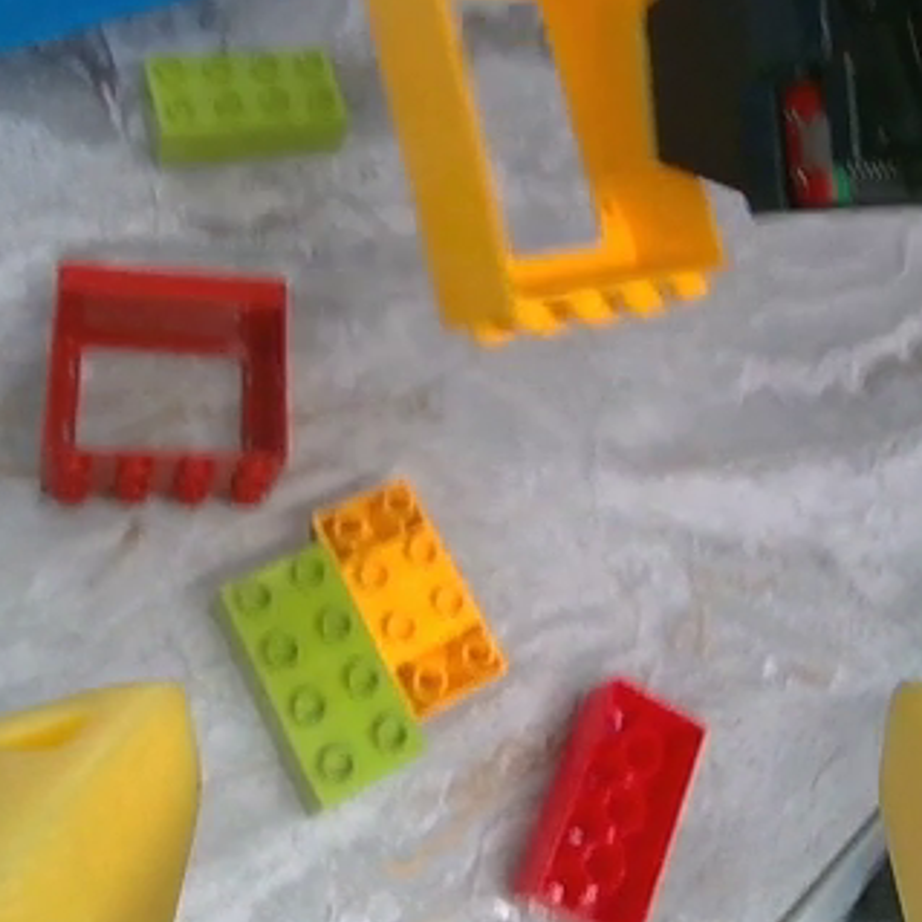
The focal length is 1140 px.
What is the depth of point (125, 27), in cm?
39.9
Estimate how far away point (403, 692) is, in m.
0.309
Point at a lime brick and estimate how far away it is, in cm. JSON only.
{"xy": [325, 666], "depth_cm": 30.2}
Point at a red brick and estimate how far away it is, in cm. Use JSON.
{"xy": [611, 802], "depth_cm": 31.3}
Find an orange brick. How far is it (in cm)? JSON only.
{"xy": [417, 591], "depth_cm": 32.2}
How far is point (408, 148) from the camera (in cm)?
26.4
